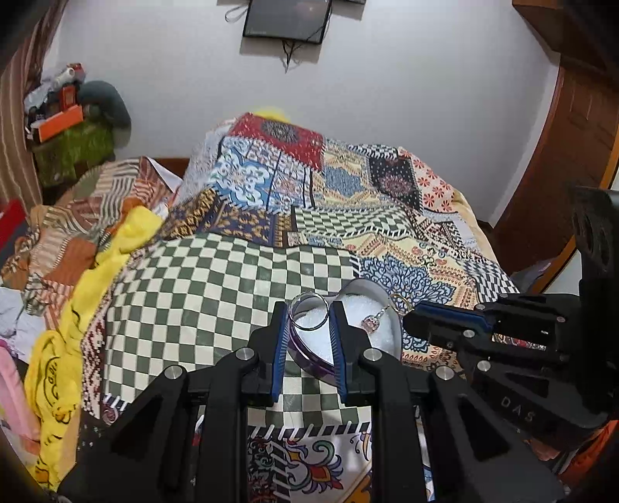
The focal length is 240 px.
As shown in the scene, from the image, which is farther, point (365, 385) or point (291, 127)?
point (291, 127)

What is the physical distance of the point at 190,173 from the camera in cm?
43.3

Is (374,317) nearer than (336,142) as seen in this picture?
Yes

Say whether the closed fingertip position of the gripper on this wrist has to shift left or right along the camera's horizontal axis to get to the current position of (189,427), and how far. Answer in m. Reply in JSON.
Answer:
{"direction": "left", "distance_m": 0.037}

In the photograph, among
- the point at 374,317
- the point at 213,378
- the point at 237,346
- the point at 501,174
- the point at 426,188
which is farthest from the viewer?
the point at 501,174

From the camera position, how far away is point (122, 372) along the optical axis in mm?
133

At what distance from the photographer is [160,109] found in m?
0.997

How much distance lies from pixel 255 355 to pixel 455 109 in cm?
171.1

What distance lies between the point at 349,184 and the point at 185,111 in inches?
44.33

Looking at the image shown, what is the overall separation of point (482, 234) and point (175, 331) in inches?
28.42

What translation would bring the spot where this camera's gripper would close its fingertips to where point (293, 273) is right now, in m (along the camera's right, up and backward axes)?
(-0.016, 0.011, -0.103)

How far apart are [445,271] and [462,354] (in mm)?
211

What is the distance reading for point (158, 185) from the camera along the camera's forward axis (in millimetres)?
679

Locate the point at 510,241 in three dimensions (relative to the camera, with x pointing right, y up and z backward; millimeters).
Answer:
(1688, 65, -1473)

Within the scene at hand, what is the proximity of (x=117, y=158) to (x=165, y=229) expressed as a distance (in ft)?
4.949

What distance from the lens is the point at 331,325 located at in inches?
4.13

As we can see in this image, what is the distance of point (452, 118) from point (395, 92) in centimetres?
45.7

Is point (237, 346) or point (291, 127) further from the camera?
point (291, 127)

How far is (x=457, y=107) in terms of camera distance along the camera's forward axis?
1.123m

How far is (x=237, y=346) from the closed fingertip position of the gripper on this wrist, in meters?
0.083

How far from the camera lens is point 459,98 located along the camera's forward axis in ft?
3.530

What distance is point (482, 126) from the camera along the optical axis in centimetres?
119.4

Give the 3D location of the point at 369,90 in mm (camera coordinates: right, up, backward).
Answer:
(329, 885, -1082)

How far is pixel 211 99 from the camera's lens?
103.6 cm

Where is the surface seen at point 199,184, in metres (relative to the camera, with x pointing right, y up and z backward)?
(-0.190, 0.111, -0.366)

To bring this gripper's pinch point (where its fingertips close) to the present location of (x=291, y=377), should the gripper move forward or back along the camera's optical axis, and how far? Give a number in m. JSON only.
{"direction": "forward", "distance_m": 0.041}

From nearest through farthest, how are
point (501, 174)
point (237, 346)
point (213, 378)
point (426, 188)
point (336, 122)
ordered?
1. point (213, 378)
2. point (237, 346)
3. point (426, 188)
4. point (336, 122)
5. point (501, 174)
